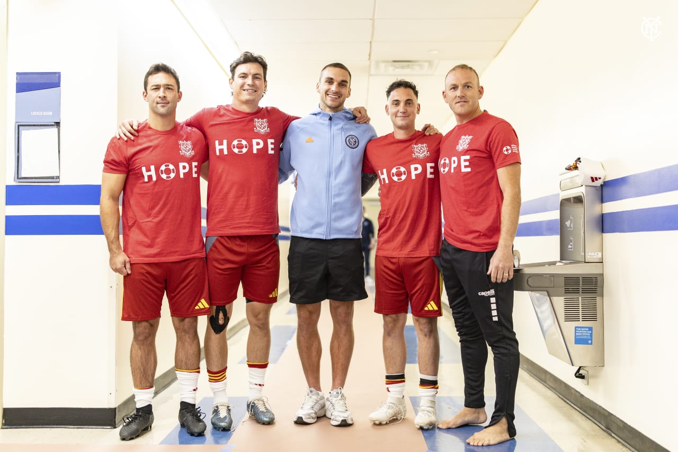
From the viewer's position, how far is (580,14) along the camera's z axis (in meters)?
3.08

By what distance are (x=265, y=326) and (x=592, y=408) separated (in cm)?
185

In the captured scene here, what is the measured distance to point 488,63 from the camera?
5.39 meters

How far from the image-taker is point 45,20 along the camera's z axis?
9.41ft

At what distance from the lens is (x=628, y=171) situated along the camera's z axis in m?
2.51

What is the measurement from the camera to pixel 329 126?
2.85m

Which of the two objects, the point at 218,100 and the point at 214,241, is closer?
the point at 214,241

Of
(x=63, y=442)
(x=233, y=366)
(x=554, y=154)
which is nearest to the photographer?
(x=63, y=442)

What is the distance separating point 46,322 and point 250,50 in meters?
3.20

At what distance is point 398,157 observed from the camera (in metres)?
2.77

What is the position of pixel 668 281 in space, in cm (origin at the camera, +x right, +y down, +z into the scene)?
(139, 23, 221)

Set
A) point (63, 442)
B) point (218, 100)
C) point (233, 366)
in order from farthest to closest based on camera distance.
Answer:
point (218, 100) > point (233, 366) > point (63, 442)

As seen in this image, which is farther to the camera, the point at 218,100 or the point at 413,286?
the point at 218,100

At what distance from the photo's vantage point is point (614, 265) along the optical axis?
8.82ft

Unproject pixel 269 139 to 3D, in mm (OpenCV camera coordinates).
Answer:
(-370, -465, 2814)

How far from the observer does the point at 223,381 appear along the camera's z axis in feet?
9.16

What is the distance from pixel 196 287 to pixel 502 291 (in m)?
1.52

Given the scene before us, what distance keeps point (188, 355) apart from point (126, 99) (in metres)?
1.48

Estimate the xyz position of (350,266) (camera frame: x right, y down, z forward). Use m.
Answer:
(0.06, 0.22, 2.78)

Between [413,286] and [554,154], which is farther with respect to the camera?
[554,154]

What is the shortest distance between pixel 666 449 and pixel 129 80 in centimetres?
323

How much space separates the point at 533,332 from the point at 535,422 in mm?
1145

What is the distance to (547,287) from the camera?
2764 mm
